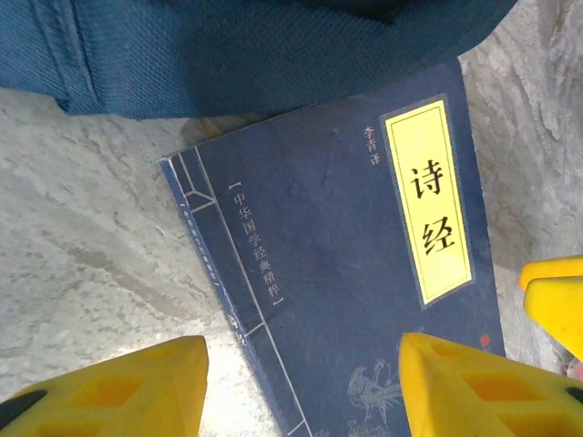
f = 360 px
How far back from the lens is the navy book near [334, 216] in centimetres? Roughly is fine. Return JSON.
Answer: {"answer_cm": 15}
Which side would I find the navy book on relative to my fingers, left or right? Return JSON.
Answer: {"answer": "right"}
